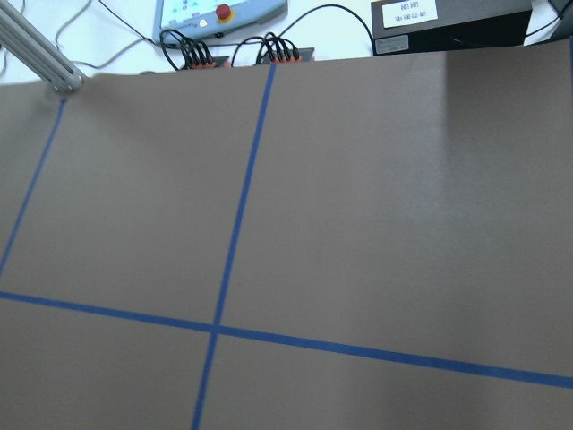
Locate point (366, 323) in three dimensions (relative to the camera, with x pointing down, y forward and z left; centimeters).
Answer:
(12.2, 45.7, -8.8)

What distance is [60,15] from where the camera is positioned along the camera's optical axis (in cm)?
107.3

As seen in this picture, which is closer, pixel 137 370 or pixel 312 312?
pixel 312 312

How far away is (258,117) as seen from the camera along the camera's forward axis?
61.3 centimetres

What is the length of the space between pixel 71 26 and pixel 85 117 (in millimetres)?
476

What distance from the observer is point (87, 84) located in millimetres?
757

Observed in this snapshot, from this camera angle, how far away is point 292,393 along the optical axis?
1.483ft

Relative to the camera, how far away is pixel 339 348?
456mm

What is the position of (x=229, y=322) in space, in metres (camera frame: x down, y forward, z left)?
(0.134, 0.504, 0.070)

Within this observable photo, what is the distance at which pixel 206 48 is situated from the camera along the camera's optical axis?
791 millimetres

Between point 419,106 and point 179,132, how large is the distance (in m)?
0.36

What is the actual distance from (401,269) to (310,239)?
0.378 feet

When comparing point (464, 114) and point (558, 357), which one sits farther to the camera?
point (464, 114)

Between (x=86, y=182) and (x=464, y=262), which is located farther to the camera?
(x=86, y=182)

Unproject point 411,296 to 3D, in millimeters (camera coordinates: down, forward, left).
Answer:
(91, 455, -137)

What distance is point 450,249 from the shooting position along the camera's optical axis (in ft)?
1.51

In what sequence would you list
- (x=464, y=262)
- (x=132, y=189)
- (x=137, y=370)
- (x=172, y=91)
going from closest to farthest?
1. (x=464, y=262)
2. (x=137, y=370)
3. (x=132, y=189)
4. (x=172, y=91)

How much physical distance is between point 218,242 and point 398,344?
259mm

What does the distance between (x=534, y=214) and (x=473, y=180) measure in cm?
7.4

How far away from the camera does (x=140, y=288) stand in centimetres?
56.1

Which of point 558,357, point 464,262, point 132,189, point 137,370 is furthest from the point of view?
point 132,189

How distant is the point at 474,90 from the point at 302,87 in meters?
0.23

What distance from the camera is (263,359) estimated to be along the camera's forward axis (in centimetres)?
47.5
